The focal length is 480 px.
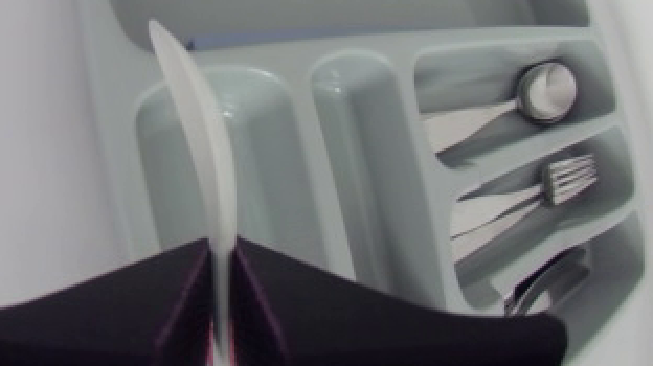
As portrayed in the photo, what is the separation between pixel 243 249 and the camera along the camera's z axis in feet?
0.293

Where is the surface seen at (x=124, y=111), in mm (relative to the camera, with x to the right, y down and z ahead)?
(-65, -22, 143)

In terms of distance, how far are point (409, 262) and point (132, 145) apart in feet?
0.416

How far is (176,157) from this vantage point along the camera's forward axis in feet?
0.592

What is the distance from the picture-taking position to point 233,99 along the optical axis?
0.179 m

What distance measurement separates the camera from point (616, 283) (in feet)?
1.038

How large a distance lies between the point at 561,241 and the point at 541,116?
0.297 ft

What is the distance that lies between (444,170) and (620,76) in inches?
17.21

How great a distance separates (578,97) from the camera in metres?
0.336

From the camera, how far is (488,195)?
281 mm

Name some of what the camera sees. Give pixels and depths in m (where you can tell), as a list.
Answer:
- spoon (545, 90): 0.317 m
- fork (566, 187): 0.326 m
- thin white utensil (191, 113)

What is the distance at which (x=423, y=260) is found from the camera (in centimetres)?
20.2

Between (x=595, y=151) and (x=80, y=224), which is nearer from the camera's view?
(x=80, y=224)

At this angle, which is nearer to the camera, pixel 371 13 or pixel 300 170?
pixel 300 170

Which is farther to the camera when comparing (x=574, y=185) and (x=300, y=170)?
(x=574, y=185)

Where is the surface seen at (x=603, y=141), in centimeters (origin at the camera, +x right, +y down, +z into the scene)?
(21.9, -2.4, 32.6)

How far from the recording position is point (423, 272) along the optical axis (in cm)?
20.2

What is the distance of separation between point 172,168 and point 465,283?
0.152m
